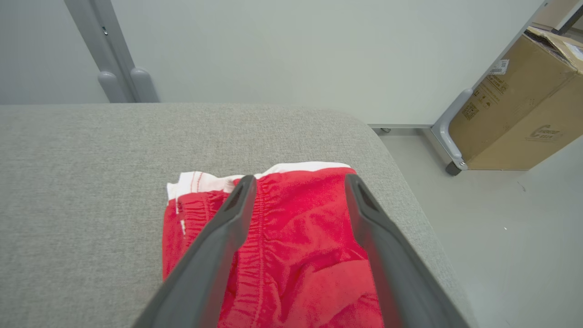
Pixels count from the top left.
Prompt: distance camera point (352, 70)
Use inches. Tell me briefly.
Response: Along the camera's viewing axis, point (352, 70) is 22.3 inches out.

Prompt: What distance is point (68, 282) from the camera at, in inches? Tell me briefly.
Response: From the viewpoint of this photo, point (68, 282) is 5.3 inches away.

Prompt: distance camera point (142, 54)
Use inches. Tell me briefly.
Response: Looking through the camera, point (142, 54) is about 17.3 inches away.

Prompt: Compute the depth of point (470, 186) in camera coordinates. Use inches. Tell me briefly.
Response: In this image, the depth of point (470, 186) is roughly 30.4 inches.

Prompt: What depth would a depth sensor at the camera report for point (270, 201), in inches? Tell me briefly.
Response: Point (270, 201) lies at roughly 6.5 inches from the camera.

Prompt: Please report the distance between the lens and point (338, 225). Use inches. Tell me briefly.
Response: Seen from the camera, point (338, 225) lies at a depth of 6.3 inches.

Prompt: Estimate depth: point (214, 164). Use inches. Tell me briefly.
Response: The camera is separated from point (214, 164) by 8.4 inches.

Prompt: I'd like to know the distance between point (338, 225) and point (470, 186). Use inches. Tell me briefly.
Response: The straight-line distance between point (338, 225) and point (470, 186) is 33.6 inches.

